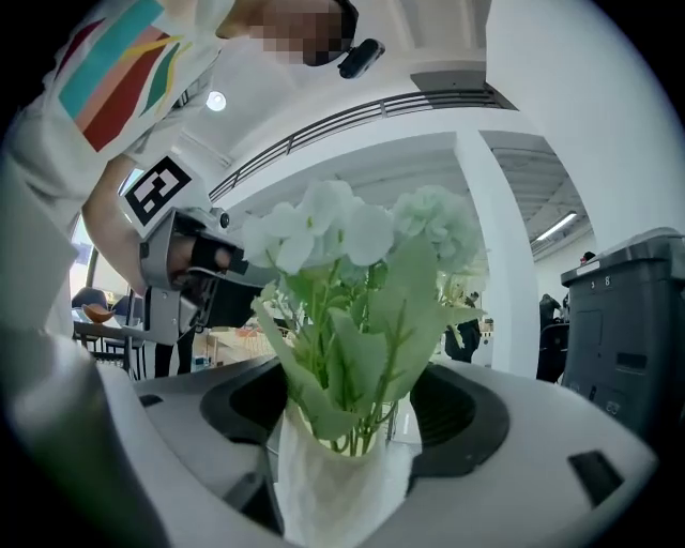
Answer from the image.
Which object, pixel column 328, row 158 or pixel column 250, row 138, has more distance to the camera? pixel column 250, row 138
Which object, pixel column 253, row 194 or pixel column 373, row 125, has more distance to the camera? pixel column 253, row 194
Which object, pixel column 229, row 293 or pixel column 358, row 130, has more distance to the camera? pixel column 358, row 130
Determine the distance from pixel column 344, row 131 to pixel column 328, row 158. 0.47 m
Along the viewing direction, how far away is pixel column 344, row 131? 1.48 m
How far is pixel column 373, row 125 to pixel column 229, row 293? 2.02 m
